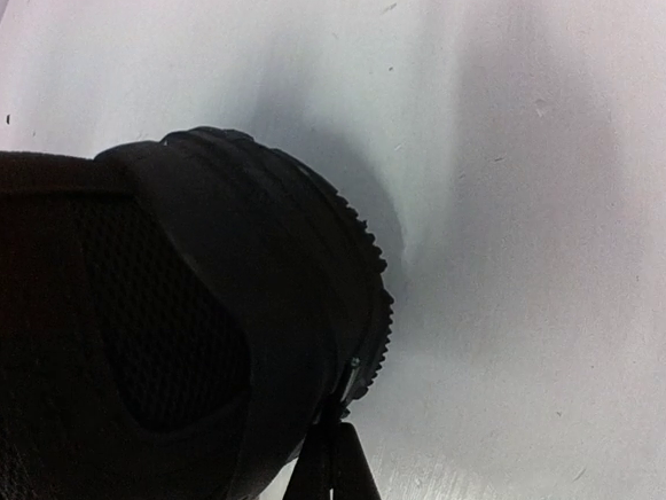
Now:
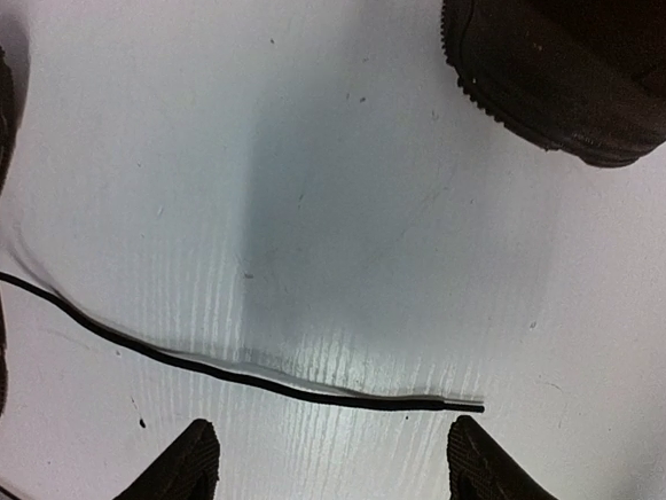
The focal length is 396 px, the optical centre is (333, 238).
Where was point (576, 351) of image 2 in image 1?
out of view
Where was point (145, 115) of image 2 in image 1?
[573, 340]
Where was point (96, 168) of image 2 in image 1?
[474, 404]
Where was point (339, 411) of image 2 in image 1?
out of view
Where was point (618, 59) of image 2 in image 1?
on the gripper
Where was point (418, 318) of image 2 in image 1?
out of view
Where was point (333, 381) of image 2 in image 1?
out of view
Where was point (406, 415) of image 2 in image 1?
out of view
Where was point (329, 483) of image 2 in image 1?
out of view
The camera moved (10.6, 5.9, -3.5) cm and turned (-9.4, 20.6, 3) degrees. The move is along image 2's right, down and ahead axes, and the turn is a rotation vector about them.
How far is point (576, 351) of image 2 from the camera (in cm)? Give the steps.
Match in image 1: out of view, so can't triangulate
Estimated depth ≈ 14.0 cm
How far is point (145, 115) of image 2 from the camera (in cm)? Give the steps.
Match in image 1: (573, 340)
Lens distortion: too large to triangulate
Estimated depth ≈ 14.5 cm
